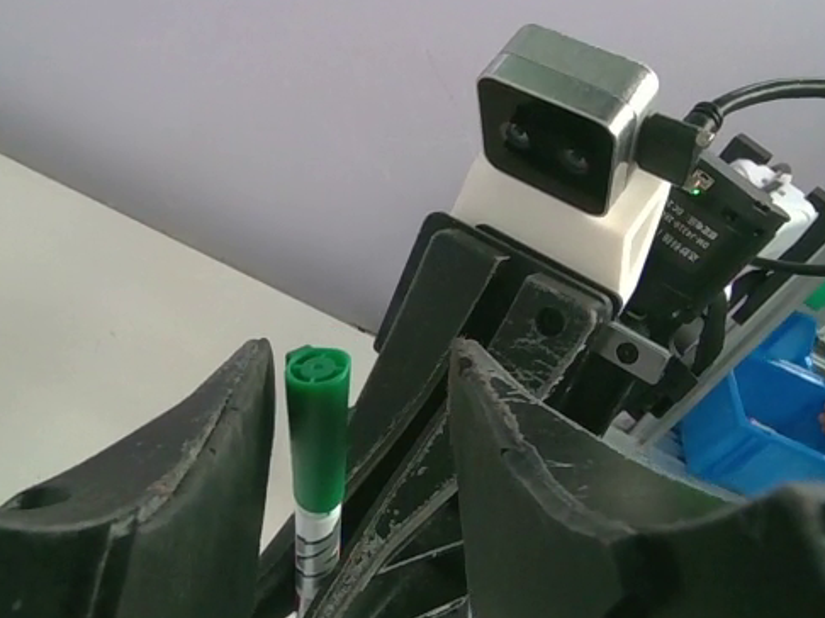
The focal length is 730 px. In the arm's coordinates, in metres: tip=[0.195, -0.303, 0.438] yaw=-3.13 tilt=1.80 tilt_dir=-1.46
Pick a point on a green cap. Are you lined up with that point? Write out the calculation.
Green cap: at (318, 365)
Spot straight below the gripper: below the image
Error right in the image ≈ -0.011 m
Error up in the image ≈ -0.014 m (measured parallel to the ground, though from here the point appears above the landing spot)
Image right, in the arm's axes = (cos(yaw), sin(yaw)) = (cos(-3.13), sin(-3.13)) = (-1.000, -0.012)
Image up, in the arm's axes = (-sin(yaw), cos(yaw)) = (0.012, -1.000)
Move = error right × image right + error up × image up = -0.011 × (-1.000, -0.012) + (-0.014) × (0.012, -1.000) = (0.011, 0.014) m
Target = tip + move = (0.195, -0.303) + (0.011, 0.014) = (0.206, -0.289) m
Length of the move = √(0.011² + 0.014²) = 0.018 m
Lined up (within 0.02 m)? 0.018 < 0.02, so yes
